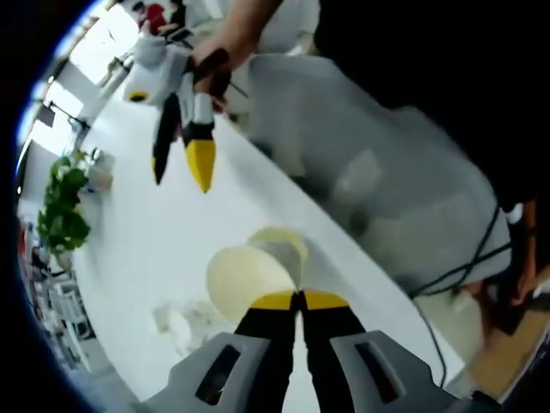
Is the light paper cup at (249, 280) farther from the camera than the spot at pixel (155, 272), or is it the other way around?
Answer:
Looks like the spot at pixel (155, 272).
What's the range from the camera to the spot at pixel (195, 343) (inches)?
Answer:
8.4 in from the camera.
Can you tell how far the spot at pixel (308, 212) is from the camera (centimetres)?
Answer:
About 27.6 cm from the camera.
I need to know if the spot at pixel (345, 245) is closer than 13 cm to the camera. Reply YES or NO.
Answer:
NO
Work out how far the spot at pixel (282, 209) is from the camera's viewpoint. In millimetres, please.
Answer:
Maybe 282 mm.
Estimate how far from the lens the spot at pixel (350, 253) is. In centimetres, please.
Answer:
Somewhere near 25.7 cm.
